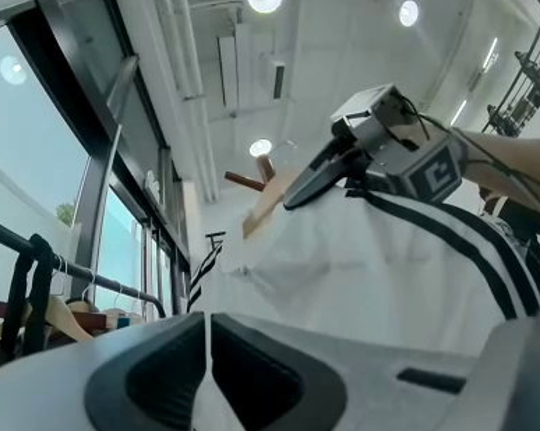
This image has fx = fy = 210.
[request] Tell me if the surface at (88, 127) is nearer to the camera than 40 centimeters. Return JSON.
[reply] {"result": false}
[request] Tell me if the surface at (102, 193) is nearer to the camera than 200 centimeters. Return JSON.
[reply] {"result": true}
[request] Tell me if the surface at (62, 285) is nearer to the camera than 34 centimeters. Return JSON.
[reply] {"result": false}
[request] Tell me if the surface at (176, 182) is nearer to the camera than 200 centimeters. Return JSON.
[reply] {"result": false}
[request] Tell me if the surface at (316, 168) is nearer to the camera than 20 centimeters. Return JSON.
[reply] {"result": false}
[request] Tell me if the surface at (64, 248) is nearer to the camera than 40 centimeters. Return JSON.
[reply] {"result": false}
